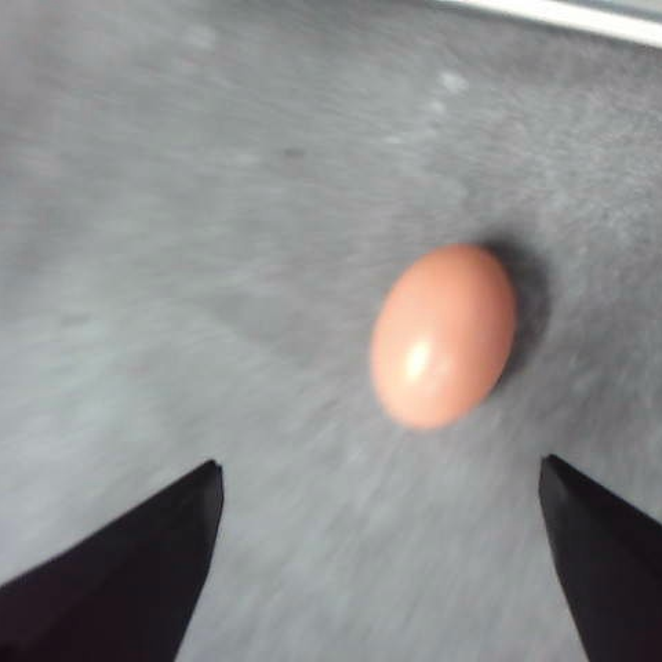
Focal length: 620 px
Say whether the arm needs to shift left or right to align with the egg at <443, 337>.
Right.
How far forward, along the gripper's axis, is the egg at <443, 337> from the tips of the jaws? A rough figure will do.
0.07 meters.
